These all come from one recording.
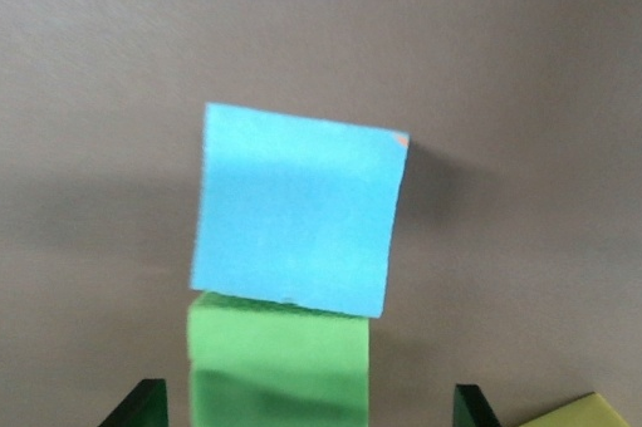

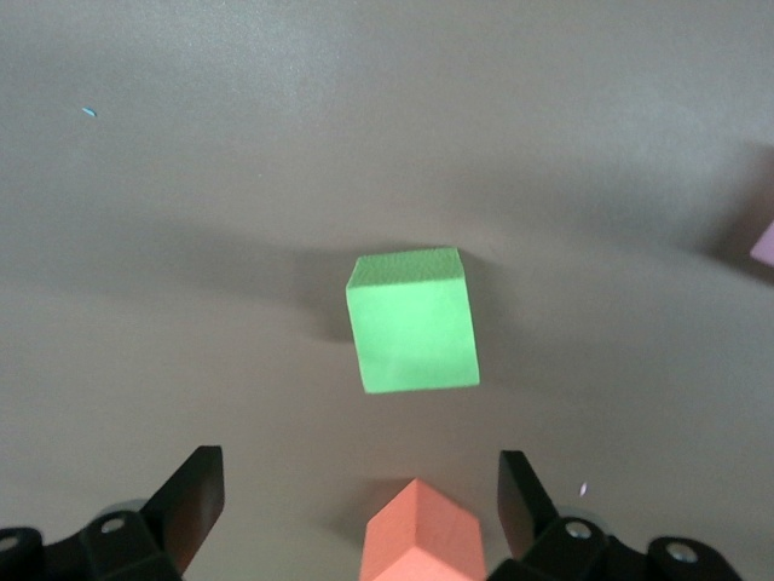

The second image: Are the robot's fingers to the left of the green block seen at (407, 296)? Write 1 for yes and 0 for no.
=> 1
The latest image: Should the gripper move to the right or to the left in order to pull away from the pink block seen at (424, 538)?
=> Left.
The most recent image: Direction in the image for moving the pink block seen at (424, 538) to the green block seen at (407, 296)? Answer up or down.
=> Up.
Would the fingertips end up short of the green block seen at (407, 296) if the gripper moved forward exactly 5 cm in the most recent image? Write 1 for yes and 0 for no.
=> 1
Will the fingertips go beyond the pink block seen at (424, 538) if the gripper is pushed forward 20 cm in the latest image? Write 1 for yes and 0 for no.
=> 1
